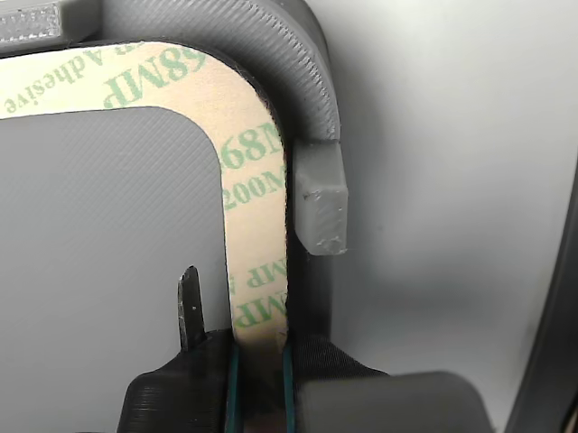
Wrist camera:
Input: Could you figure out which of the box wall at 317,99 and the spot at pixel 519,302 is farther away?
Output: the spot at pixel 519,302
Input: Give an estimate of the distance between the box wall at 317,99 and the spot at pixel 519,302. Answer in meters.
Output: 0.118 m
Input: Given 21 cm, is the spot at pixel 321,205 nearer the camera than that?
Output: yes
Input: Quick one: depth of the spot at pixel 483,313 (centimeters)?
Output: 20.0 cm
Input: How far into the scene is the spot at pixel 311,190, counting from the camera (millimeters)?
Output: 104 mm
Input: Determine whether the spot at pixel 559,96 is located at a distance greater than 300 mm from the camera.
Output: no
